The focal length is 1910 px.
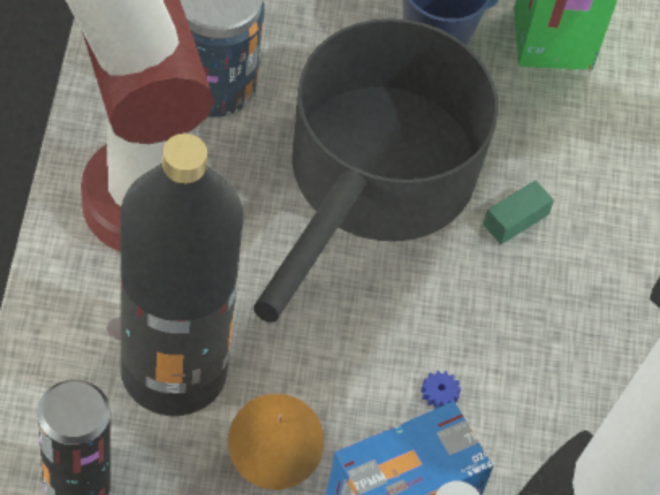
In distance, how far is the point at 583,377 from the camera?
1.60 meters

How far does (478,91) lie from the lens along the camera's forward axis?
1661 mm

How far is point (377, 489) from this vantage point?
1.34m

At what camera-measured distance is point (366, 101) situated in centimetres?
172.1

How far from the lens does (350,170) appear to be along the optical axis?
157.0cm

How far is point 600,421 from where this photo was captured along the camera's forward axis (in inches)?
62.03

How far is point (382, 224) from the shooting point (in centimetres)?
162.4

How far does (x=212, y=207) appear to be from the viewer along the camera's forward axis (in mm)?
1332

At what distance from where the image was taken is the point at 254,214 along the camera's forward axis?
1.65 meters

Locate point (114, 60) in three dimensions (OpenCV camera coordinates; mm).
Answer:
(-160, -138, 1416)
